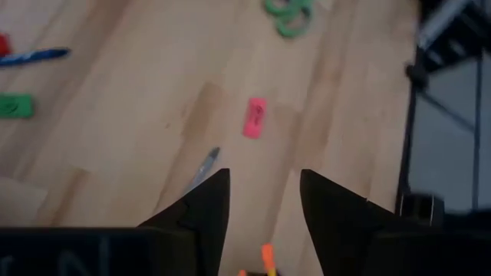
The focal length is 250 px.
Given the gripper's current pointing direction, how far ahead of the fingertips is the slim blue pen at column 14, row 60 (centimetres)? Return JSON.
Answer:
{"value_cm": 13.9}
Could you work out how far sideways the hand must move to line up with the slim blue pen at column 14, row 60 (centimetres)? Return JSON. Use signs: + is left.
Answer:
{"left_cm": 22.3}
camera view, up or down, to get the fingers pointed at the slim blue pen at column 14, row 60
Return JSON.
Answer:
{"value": "up"}
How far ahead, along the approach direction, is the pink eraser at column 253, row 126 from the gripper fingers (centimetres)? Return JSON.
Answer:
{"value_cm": 20.0}
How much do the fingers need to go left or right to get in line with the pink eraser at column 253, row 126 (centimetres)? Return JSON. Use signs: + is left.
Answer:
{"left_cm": 0.3}
